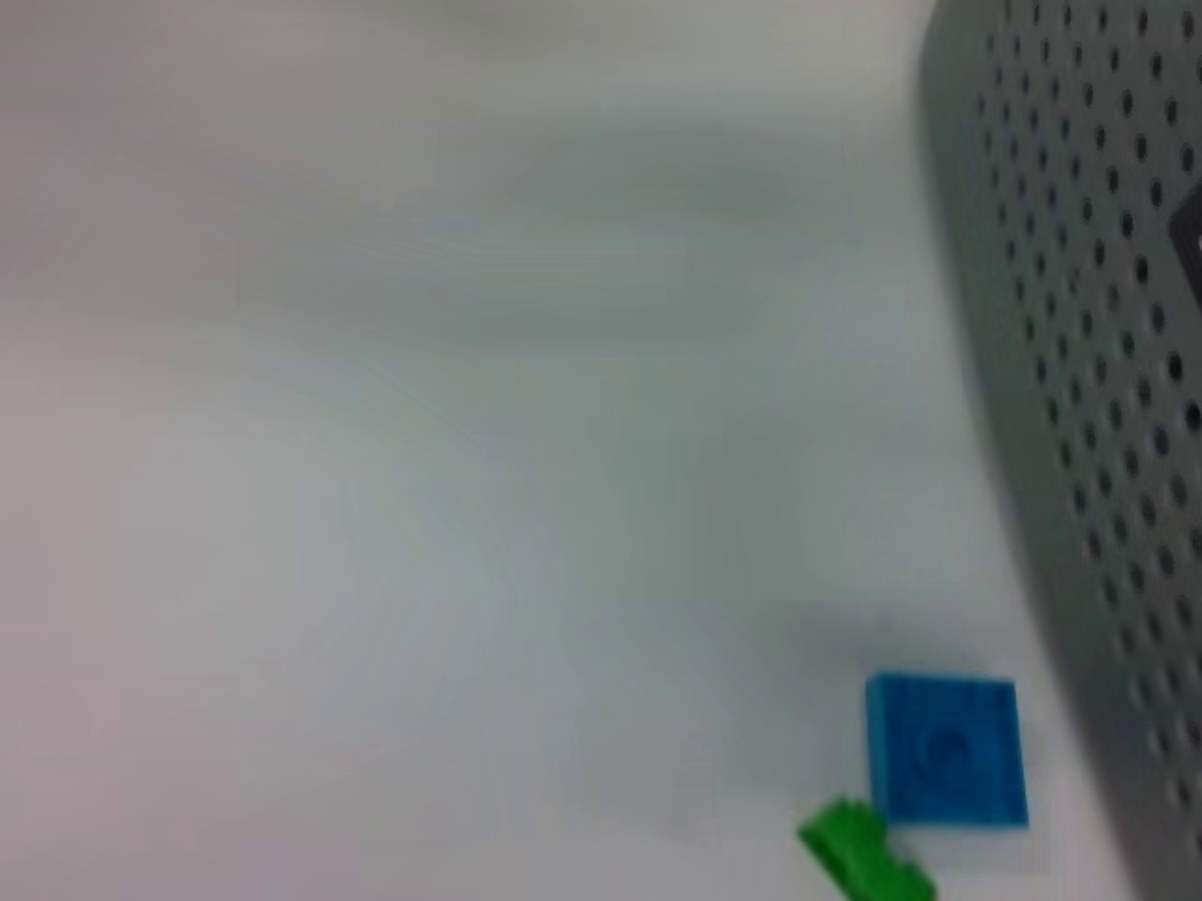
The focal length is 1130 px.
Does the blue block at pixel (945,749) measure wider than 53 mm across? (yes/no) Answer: No.
